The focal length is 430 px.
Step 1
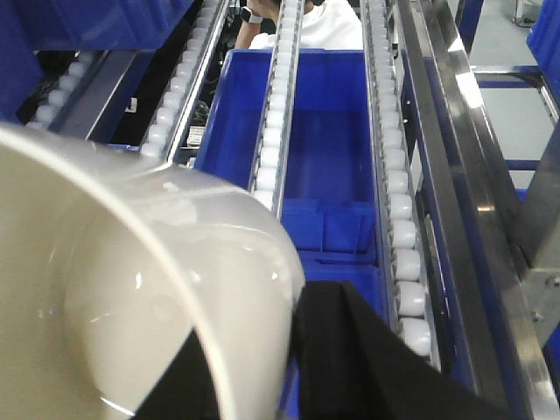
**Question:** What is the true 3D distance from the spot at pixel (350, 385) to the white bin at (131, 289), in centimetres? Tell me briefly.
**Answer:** Roughly 9.9 centimetres in a straight line.

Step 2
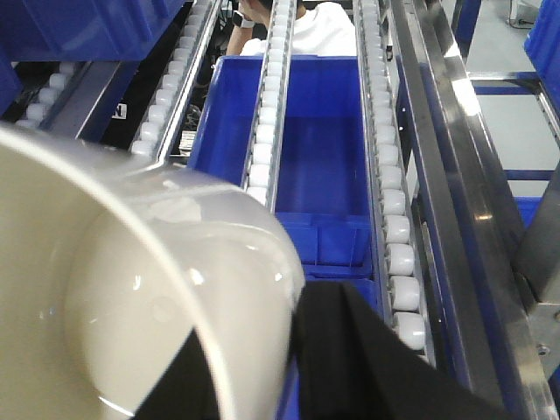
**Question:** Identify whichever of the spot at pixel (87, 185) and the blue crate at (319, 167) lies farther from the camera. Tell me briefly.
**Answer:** Probably the blue crate at (319, 167).

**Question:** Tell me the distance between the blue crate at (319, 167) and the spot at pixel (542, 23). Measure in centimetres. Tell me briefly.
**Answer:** Around 54.8 centimetres.

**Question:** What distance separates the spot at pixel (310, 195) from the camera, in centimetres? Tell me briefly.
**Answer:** About 91.0 centimetres.

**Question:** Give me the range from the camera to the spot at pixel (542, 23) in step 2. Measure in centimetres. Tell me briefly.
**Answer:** Somewhere near 91.0 centimetres.

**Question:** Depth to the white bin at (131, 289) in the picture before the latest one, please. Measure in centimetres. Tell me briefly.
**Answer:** About 15.6 centimetres.

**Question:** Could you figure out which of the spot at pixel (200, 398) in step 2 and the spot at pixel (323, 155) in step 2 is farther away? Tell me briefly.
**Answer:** The farther one is the spot at pixel (323, 155) in step 2.

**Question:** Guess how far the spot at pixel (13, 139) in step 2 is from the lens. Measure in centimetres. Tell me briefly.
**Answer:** 8.2 centimetres or so.

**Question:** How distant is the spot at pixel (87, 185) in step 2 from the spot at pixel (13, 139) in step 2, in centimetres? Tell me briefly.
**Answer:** approx 2.0 centimetres

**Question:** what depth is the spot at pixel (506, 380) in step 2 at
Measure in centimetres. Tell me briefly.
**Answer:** 32.7 centimetres, roughly.

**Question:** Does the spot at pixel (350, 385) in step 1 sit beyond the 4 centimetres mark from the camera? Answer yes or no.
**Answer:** Yes.

